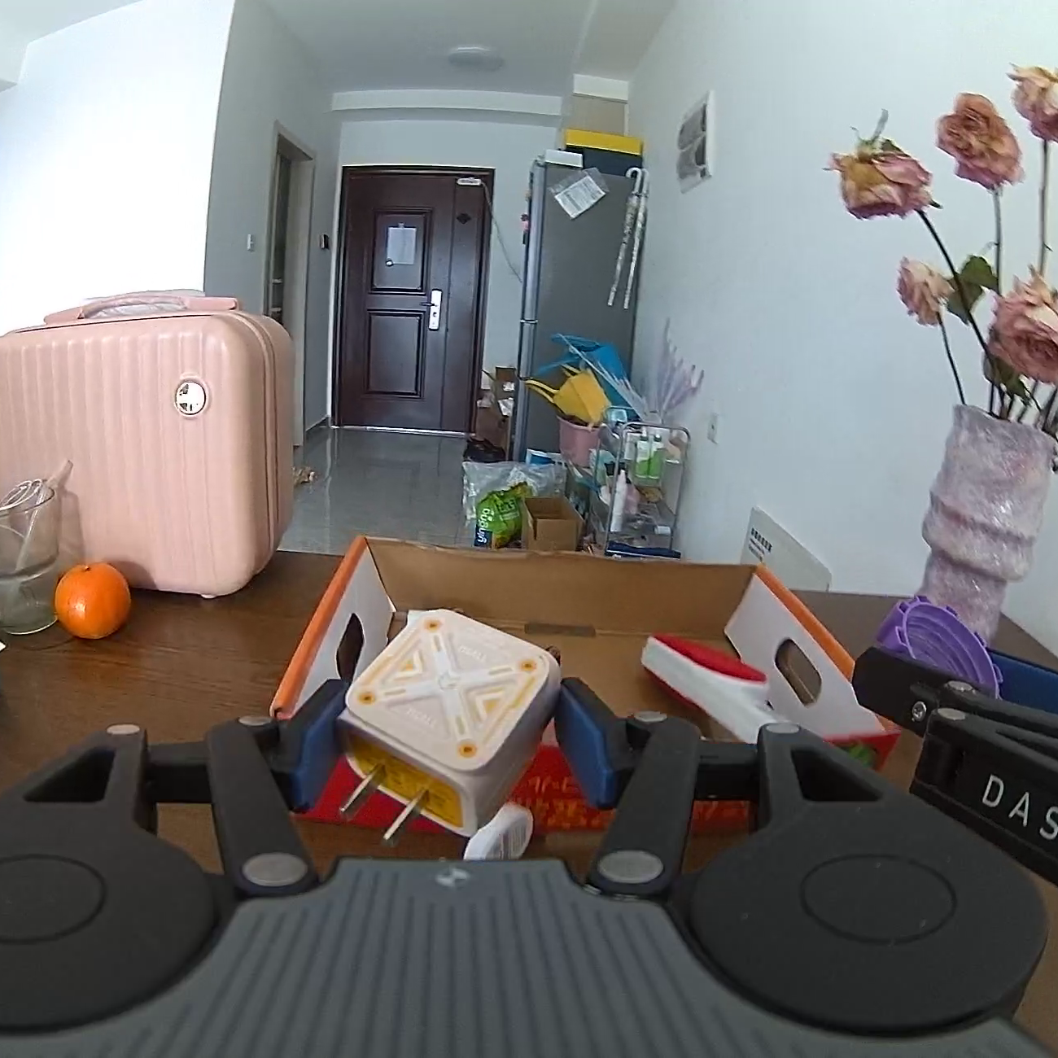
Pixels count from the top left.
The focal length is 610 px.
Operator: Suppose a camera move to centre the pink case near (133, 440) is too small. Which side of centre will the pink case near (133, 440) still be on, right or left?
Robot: Left
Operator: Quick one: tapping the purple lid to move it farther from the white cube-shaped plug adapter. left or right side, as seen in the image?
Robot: Left
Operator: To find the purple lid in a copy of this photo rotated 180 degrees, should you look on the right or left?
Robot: Left
